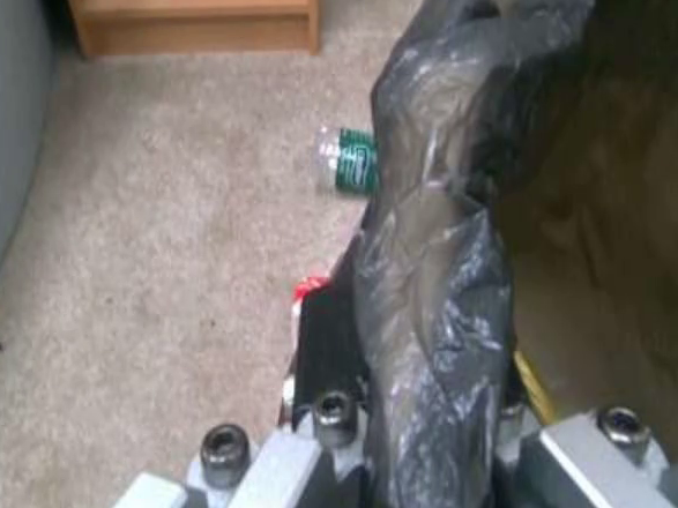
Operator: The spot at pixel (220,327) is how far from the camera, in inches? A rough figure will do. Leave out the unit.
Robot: 27
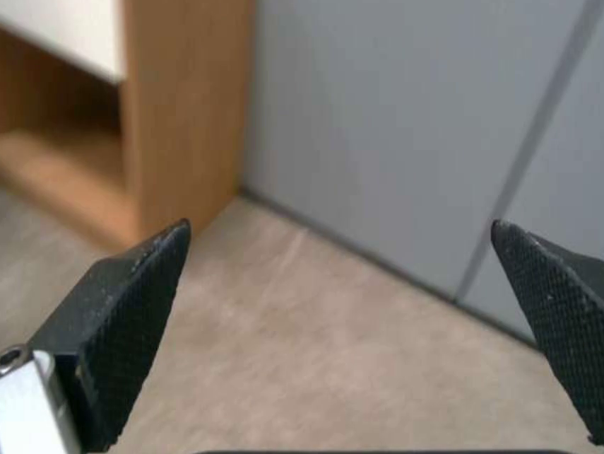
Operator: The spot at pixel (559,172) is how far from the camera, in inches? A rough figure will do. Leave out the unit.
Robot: 23
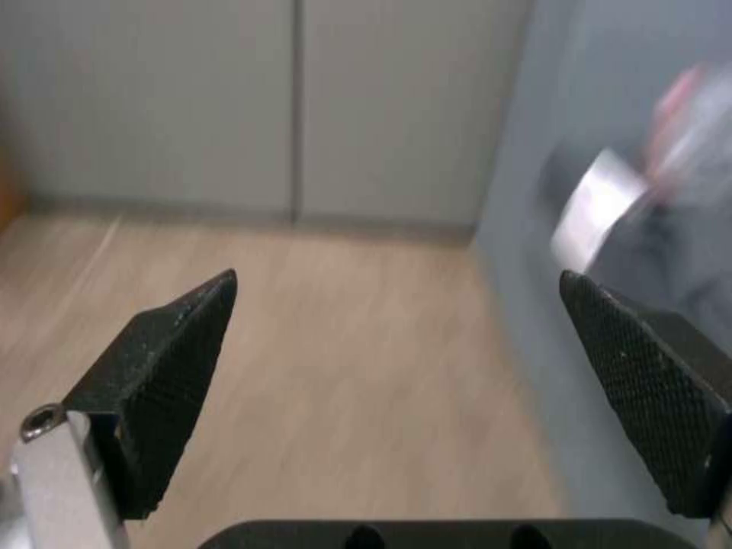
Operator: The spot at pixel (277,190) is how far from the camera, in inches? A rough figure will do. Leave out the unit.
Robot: 30
